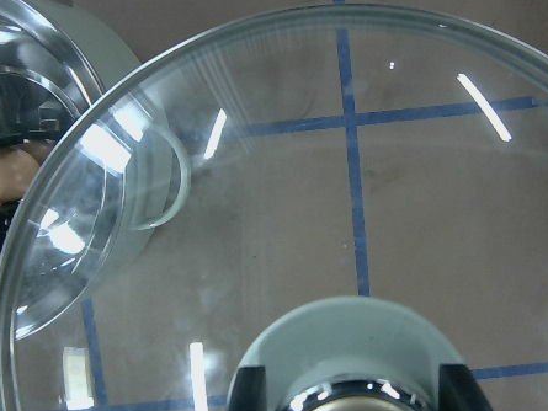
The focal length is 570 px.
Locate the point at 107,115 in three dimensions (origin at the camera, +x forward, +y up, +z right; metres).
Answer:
(0.211, 0.033, -0.060)

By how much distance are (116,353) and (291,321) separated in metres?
0.354

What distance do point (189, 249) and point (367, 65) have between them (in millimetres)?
204

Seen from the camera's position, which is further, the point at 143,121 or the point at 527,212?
the point at 527,212

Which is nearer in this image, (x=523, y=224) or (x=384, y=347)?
(x=384, y=347)

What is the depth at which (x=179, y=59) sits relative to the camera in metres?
0.204

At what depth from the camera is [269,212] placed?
483 millimetres

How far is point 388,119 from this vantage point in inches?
18.15

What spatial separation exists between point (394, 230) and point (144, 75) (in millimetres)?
322

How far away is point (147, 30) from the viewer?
462 millimetres

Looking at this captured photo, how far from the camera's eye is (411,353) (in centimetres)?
15.0

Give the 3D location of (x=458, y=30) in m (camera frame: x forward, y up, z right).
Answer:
(0.193, 0.061, 0.065)

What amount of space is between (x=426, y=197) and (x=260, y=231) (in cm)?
14.4

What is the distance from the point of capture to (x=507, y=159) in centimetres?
46.1

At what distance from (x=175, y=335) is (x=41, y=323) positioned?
0.421 feet

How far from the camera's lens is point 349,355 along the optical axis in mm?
150

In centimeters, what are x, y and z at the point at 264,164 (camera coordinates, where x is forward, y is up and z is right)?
(47.5, 3.4, -0.8)

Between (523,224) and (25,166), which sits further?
(523,224)

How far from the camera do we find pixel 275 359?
0.150 metres

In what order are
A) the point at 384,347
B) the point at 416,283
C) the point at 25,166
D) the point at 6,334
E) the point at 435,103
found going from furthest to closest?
the point at 416,283 > the point at 435,103 > the point at 25,166 > the point at 6,334 > the point at 384,347

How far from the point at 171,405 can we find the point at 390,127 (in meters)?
0.291

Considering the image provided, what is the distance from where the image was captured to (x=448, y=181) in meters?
0.468

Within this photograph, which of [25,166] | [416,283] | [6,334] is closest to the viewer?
[6,334]
